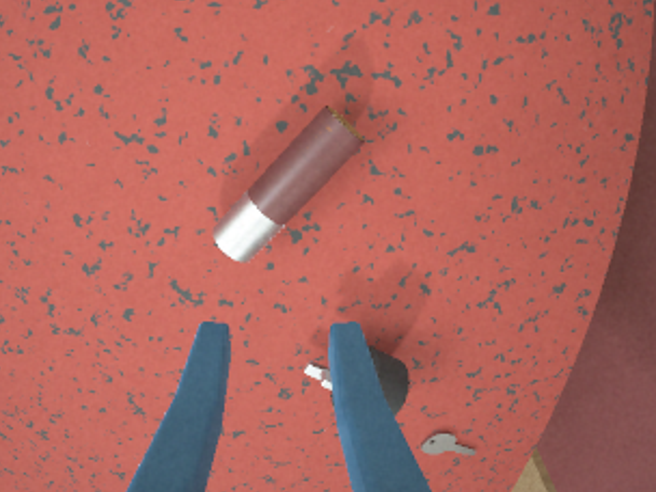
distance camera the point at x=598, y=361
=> approx. 28.0 inches
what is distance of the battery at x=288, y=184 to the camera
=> approx. 7.0 inches
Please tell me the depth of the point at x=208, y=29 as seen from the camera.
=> approx. 6.5 inches
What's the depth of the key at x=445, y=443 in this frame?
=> approx. 11.8 inches
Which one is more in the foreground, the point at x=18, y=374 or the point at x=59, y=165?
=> the point at x=59, y=165
